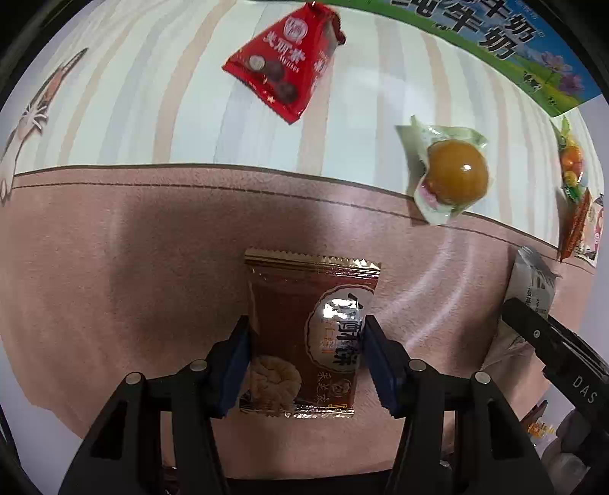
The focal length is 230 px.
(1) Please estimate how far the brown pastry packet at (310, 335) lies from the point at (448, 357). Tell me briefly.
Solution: Estimated: 10.6 cm.
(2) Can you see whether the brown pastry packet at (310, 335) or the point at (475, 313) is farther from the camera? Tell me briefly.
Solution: The point at (475, 313) is farther.
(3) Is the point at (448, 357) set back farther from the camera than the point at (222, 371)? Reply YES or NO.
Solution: YES
